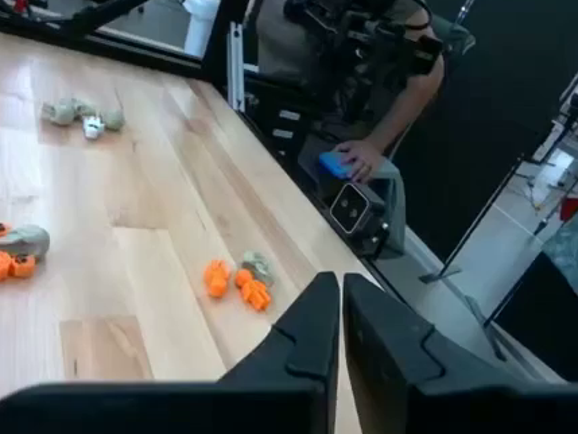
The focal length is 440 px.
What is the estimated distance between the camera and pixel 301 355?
6.5 cm

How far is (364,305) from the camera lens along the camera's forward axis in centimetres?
8.5

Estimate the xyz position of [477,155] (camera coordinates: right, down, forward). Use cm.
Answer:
(79.0, -25.6, 179.8)

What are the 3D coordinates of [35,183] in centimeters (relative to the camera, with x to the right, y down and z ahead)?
(-19.5, -2.5, 34.0)

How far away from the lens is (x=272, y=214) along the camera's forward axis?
0.445m

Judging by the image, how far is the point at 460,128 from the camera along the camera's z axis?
1.844 meters

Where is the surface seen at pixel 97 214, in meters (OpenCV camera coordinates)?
(-0.147, -0.002, 0.339)

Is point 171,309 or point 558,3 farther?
point 558,3

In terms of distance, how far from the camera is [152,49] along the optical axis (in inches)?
27.61

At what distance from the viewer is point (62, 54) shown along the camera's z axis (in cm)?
57.3

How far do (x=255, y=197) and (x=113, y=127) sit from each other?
166 mm

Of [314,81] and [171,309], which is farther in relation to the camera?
[314,81]

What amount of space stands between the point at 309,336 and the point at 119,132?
1.460 feet

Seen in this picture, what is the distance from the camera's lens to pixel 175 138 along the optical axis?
0.503m

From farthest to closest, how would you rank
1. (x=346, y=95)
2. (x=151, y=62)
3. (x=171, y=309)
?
(x=346, y=95) → (x=151, y=62) → (x=171, y=309)

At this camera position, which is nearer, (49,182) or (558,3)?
(49,182)

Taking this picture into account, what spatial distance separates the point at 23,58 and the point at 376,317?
582 mm

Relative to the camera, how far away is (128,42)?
2.236ft

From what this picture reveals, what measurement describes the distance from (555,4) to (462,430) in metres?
1.953

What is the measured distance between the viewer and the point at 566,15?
1.523 m

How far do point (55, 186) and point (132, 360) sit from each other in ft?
0.567

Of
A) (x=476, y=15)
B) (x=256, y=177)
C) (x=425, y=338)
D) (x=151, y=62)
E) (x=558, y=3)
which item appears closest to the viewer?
(x=425, y=338)

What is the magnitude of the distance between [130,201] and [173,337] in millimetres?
146
